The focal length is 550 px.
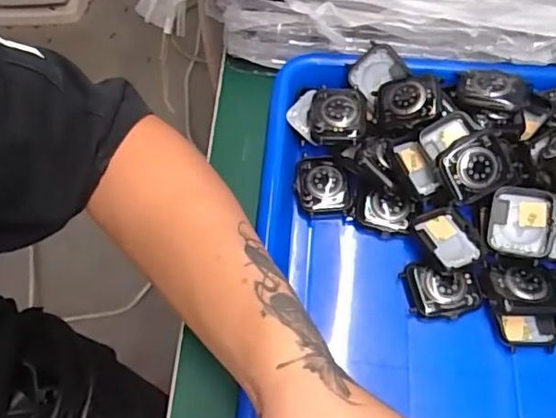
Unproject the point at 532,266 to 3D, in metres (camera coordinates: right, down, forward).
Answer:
(0.154, 0.035, 0.332)

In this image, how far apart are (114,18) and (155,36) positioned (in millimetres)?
121

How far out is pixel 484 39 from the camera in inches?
14.65

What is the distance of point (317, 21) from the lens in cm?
37.2

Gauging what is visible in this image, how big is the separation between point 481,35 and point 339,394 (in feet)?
0.889

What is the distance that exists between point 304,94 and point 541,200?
169 mm

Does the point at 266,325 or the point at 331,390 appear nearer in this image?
the point at 331,390

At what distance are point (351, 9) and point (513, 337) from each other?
0.765 ft

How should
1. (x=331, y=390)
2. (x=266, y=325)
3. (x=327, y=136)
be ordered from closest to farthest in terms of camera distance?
(x=331, y=390)
(x=266, y=325)
(x=327, y=136)

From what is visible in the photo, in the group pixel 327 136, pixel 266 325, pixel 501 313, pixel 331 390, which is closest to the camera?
pixel 331 390

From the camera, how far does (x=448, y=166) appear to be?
342mm

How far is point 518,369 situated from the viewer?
0.320 m

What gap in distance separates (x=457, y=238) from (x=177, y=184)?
0.179 m

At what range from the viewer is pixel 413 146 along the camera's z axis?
0.360 meters

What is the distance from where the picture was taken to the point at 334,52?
1.280 ft

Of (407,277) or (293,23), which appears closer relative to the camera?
(407,277)

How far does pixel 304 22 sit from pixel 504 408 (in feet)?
0.898

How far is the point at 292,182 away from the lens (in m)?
0.376

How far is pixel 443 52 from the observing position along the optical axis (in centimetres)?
38.5

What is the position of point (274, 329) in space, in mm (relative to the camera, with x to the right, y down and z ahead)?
(-1, 53, 239)

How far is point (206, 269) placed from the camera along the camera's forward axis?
0.276 m

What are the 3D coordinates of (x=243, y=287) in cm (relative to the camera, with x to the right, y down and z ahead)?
(-1.7, 3.7, 26.2)

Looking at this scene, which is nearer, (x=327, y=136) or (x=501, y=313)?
(x=501, y=313)
